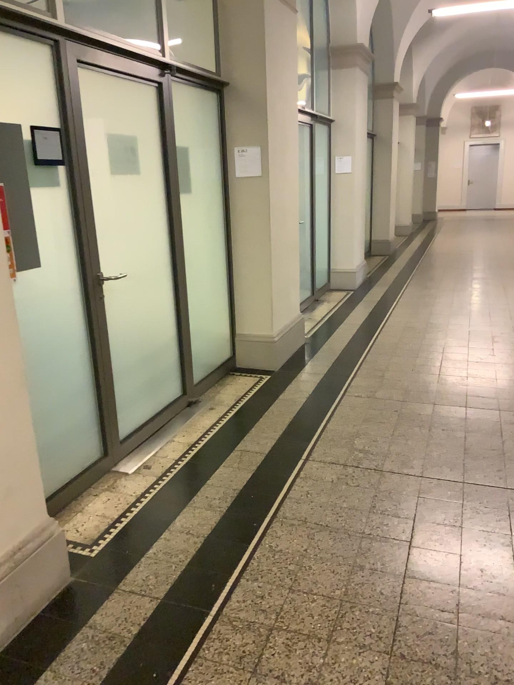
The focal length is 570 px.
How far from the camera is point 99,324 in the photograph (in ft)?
9.69

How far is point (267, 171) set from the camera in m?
4.28

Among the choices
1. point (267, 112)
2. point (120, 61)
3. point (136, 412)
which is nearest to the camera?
point (120, 61)

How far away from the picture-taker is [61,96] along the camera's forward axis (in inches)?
102

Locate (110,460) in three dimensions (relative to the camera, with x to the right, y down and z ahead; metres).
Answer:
(-0.81, 0.69, 3.15)

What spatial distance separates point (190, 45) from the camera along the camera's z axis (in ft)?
14.0

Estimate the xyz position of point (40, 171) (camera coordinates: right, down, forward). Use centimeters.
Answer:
(-95, -72, 252)

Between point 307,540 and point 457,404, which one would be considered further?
point 457,404

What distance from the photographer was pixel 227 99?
13.9 feet

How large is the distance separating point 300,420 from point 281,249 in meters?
1.53

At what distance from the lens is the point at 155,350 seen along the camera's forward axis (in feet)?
11.8

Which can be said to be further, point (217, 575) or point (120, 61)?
point (120, 61)

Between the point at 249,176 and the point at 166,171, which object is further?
the point at 249,176

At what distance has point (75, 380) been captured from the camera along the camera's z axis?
2834 mm

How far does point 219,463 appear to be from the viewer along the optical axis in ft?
10.3

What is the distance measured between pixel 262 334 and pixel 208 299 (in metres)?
0.53

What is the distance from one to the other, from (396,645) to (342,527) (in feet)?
2.19

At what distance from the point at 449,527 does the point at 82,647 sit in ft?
5.09

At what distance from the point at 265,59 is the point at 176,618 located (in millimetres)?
3656

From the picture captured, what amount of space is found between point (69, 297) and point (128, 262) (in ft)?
1.84

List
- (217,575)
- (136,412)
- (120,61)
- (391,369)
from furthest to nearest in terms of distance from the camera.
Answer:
1. (391,369)
2. (136,412)
3. (120,61)
4. (217,575)

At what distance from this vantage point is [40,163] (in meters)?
2.51

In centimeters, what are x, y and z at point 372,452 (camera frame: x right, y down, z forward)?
(65, 66, 320)
